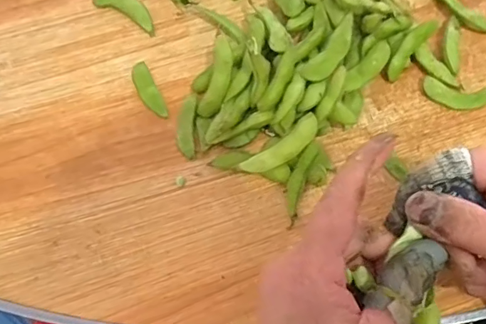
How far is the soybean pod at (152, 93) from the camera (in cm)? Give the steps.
Edges: (136, 63), (163, 118)
Real span ≈ 4.2 cm
Span in pixels = √((163 - 136)² + (118 - 63)²) = 61 px
Focal length ≈ 480 px
Distance from the camera = focal length × real span / span in pixels = 480 × 4.2 / 61 = 33.0 cm
